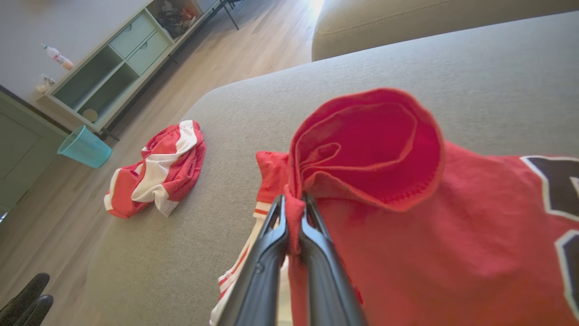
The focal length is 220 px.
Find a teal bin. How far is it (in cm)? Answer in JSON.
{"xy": [84, 146], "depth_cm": 148.1}
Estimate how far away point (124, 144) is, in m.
1.698
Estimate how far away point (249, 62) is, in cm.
147.4
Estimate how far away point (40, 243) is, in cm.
149.3
